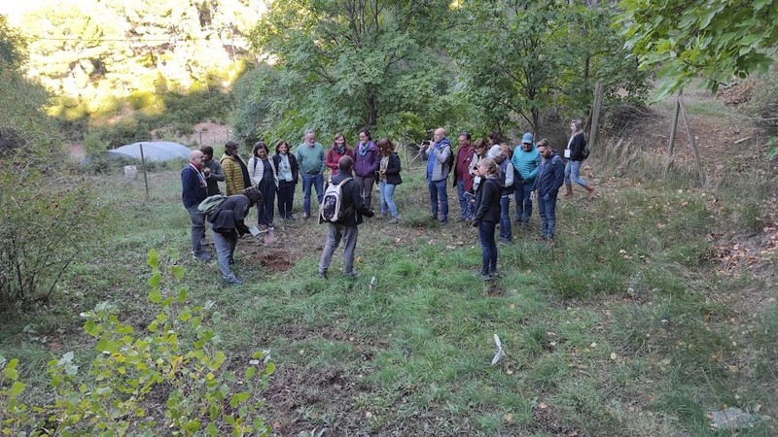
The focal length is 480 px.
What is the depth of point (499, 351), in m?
4.580
